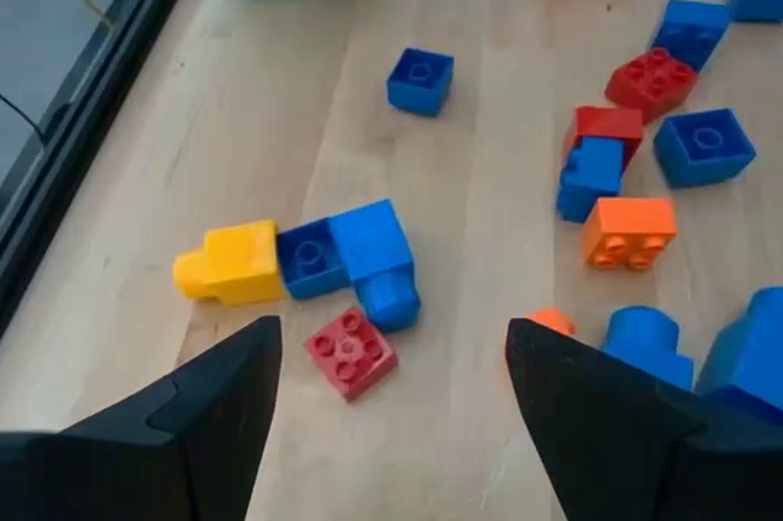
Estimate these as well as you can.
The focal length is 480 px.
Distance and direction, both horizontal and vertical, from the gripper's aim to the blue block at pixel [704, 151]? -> 16.8 centimeters right; 2.8 centimeters up
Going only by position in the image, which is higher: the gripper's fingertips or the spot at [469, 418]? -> the gripper's fingertips
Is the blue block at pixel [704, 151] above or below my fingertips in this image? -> above
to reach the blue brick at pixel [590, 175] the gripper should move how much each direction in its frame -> 10.5 centimeters right; 1.7 centimeters up; 13.3 centimeters forward
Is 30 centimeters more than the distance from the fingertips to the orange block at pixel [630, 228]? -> yes
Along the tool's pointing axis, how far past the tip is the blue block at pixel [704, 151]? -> approximately 14.7 centimeters
